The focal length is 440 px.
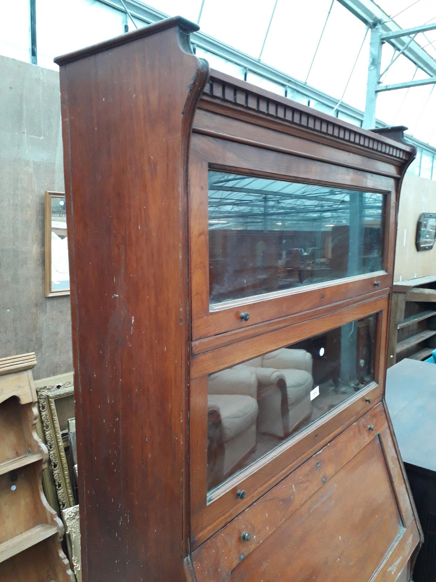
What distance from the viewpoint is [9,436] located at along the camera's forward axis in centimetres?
193

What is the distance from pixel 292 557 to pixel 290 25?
5.40 metres

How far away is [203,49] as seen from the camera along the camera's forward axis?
13.2 ft

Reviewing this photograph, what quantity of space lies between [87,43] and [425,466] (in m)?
3.13

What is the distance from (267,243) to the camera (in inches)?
39.9

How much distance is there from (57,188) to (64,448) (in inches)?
53.6

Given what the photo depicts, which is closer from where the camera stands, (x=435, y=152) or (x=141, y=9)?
(x=141, y=9)

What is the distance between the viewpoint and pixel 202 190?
30.8 inches

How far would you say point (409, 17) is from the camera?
611 centimetres

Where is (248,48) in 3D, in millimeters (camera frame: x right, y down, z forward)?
(316, -2484, 4547)

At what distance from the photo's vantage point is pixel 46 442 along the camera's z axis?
7.47ft

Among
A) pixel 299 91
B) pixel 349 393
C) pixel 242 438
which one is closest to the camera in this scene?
pixel 242 438

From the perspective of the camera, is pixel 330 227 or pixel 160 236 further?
pixel 330 227

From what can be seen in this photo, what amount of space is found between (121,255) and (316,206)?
0.56 m

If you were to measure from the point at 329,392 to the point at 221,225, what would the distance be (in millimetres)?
743

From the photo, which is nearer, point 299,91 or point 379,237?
point 379,237

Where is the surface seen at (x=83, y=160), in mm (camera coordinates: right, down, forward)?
(-271, -261, 888)

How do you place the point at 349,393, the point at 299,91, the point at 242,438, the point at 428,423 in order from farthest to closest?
the point at 299,91 > the point at 428,423 > the point at 349,393 > the point at 242,438

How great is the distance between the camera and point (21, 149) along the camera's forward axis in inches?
82.9

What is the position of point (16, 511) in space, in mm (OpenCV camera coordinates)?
(-857, 937, 1885)

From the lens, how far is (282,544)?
3.52ft

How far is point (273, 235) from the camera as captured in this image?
1026 millimetres

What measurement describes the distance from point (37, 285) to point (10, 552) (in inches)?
45.8
